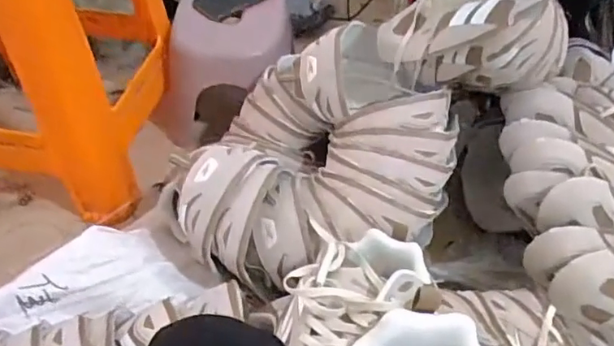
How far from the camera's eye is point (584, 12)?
1.162 m

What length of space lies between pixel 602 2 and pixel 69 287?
44.14 inches

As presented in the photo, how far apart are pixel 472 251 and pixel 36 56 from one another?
651 millimetres

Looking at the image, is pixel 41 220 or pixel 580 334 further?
pixel 41 220

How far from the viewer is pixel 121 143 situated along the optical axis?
0.855m

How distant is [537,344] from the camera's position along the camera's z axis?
1.968ft

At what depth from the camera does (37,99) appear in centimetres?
74.0

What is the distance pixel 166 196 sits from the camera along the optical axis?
0.739m

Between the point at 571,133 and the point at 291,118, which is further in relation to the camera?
the point at 291,118

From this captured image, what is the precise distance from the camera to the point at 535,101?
0.745 metres

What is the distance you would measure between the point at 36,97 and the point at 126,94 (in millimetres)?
142

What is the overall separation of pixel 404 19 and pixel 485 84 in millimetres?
155

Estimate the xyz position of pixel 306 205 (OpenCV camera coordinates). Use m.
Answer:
(0.000, 0.039, 0.672)

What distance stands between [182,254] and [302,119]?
256 millimetres

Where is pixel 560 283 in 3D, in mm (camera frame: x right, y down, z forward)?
(292, 128, 636)

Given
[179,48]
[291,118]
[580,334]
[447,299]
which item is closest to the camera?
[447,299]

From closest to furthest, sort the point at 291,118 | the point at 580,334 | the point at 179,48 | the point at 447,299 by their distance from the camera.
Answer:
the point at 447,299 → the point at 580,334 → the point at 291,118 → the point at 179,48

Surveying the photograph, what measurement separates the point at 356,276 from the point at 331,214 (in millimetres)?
147

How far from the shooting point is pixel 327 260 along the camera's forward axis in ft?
1.737

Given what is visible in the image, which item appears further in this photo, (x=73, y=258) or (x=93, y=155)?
(x=93, y=155)

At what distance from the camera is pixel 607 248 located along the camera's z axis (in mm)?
642

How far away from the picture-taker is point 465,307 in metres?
0.618

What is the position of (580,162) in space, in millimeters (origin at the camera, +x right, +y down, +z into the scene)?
(347, -14, 701)
